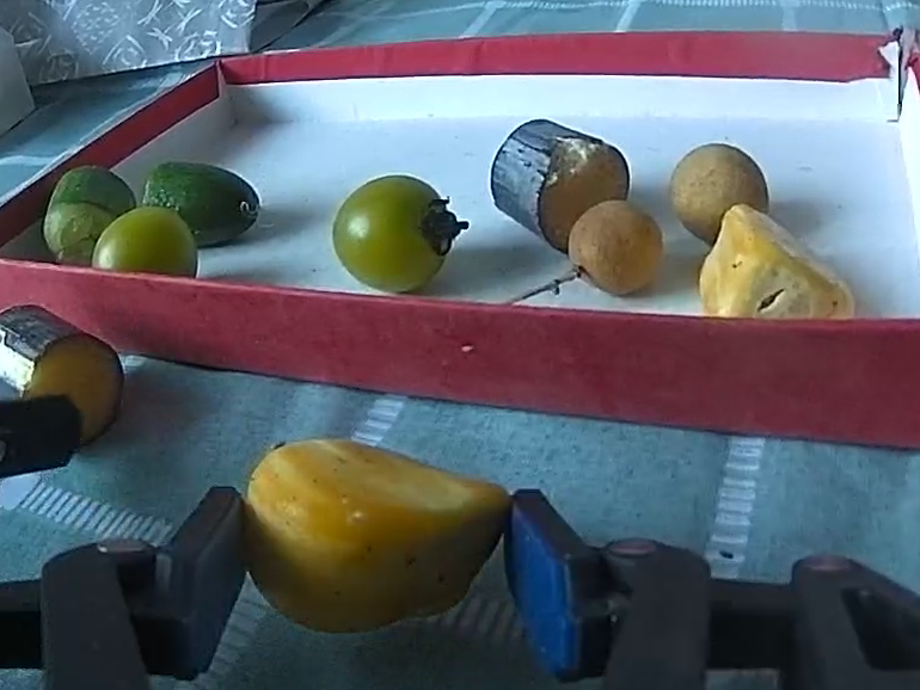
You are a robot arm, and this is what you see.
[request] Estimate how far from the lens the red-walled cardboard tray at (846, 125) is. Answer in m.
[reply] 0.30 m
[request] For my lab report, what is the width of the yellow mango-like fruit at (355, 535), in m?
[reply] 0.04 m
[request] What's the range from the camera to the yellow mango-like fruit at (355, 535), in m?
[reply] 0.13 m
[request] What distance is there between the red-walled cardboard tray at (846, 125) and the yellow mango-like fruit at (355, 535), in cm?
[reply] 27 cm
